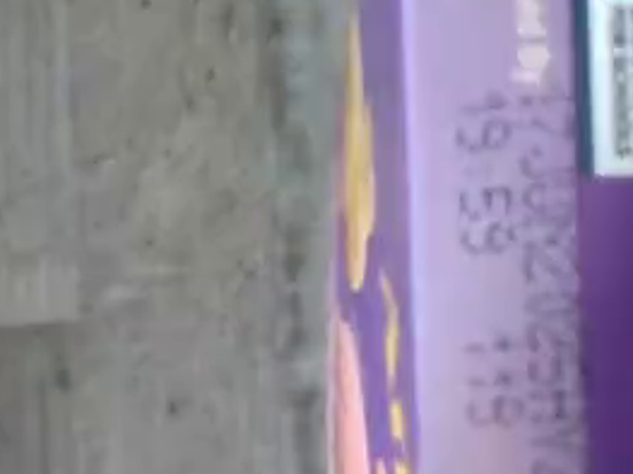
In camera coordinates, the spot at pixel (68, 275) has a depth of 42.2 centimetres.
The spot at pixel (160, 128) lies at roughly 42.4 centimetres from the camera.
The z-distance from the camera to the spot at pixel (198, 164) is 42.3 centimetres.
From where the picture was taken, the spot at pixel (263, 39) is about 42.5 centimetres away.
